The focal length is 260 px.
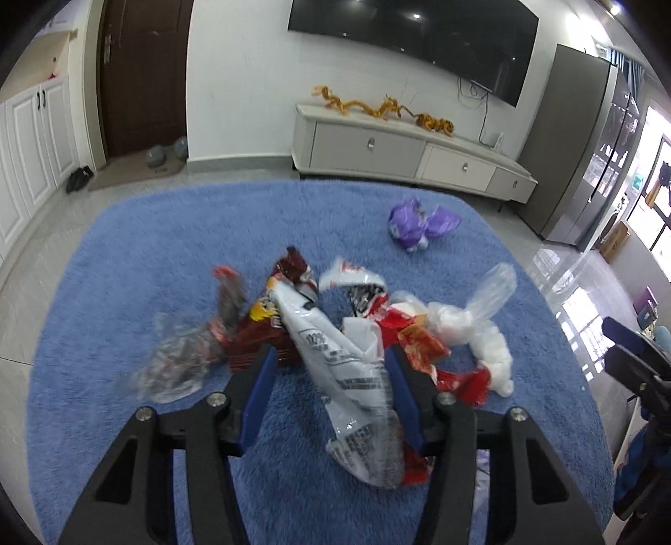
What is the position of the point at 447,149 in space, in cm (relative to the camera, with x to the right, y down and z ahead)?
(63.0, -72.5, 116.8)

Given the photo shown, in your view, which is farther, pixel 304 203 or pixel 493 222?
pixel 493 222

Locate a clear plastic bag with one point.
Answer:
(478, 310)

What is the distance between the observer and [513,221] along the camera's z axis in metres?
1.589

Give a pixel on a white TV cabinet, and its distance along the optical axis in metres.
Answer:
(402, 151), 1.139 metres

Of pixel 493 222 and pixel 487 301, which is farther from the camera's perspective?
pixel 493 222

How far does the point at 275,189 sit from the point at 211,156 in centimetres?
123.2

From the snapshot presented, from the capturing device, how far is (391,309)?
152 millimetres

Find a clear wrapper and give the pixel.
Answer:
[180, 360]

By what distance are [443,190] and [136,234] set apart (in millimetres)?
1737

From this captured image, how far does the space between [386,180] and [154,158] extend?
148.9 centimetres

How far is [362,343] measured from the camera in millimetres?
124

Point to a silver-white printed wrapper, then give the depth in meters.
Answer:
(335, 356), 0.112 meters

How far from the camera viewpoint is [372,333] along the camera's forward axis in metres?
0.125

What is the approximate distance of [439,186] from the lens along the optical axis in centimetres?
135.5

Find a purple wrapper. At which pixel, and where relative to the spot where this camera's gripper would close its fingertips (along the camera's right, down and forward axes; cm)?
(421, 224), offset (9.1, -9.4, 11.4)

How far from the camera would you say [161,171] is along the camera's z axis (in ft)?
4.033

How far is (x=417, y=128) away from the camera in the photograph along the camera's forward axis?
1146 millimetres

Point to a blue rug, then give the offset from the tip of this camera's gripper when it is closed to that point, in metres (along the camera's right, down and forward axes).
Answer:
[125,251], offset (-0.212, -0.067, 0.071)

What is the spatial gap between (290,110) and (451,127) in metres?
0.925

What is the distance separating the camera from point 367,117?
1063 millimetres

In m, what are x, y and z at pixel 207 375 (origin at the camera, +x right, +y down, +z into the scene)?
(-0.082, 0.061, 0.148)
